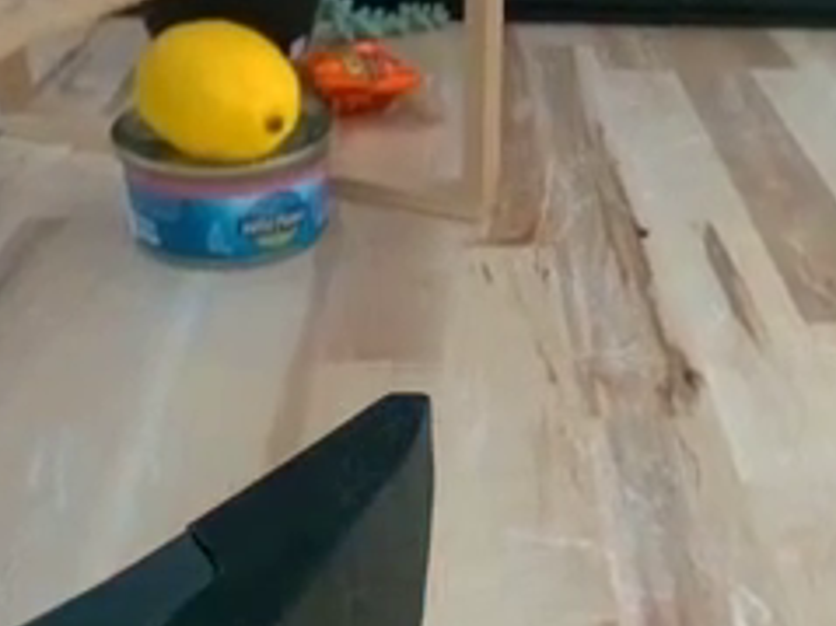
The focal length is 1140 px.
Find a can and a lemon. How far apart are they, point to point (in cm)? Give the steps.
Can: at (229, 218), depth ≈ 42.4 cm
Lemon: at (211, 85), depth ≈ 40.5 cm
Gap in the image plane ≈ 4.7 cm
Depth gap = 42.4 - 40.5 = 1.9 cm
Total distance = √(gap in the image plane² + depth gap²) = √(4.7² + 1.9²) = 5.1 cm
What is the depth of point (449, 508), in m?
0.325
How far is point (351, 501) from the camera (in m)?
0.079
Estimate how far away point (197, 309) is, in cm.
41.2
